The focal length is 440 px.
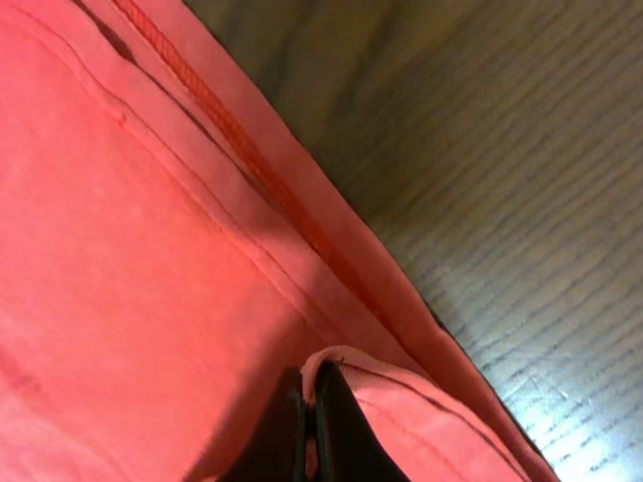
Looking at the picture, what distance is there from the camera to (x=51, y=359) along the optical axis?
0.552 feet

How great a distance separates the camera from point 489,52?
0.12 m

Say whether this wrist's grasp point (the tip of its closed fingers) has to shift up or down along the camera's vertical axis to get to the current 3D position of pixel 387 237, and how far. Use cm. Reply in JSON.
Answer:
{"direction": "up", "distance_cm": 3.5}

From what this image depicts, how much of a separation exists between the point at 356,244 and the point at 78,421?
0.445 ft

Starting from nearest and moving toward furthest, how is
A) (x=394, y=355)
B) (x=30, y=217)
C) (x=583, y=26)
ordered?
(x=583, y=26), (x=394, y=355), (x=30, y=217)

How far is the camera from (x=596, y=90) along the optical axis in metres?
0.12

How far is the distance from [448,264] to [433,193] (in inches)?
0.85

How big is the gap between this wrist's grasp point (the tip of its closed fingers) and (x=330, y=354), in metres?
0.05

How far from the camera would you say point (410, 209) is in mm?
131

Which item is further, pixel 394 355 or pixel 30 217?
pixel 30 217

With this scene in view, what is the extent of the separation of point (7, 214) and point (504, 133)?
0.581ft

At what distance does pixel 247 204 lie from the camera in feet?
0.46

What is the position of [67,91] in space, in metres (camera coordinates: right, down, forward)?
(-0.089, -0.052, 0.147)

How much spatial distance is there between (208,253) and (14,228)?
8.2 centimetres

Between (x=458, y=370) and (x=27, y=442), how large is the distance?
0.589ft

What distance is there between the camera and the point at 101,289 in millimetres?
158

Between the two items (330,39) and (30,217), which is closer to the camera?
(330,39)

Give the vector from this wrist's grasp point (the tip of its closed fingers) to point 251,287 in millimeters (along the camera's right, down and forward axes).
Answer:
(-20, -19, 50)

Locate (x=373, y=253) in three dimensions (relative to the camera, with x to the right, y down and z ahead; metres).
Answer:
(0.016, 0.004, 0.134)

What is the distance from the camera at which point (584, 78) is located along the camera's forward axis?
11.6 cm

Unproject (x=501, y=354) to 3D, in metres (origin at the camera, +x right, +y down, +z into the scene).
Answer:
(0.054, 0.034, 0.132)

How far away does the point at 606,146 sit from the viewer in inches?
4.62

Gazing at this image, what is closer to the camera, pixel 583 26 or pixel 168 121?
pixel 583 26

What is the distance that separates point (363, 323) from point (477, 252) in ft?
0.13

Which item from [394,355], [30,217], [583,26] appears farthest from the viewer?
[30,217]

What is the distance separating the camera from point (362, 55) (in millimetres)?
126

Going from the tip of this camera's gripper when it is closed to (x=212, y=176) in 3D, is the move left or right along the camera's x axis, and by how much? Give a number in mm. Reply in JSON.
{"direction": "left", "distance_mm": 32}
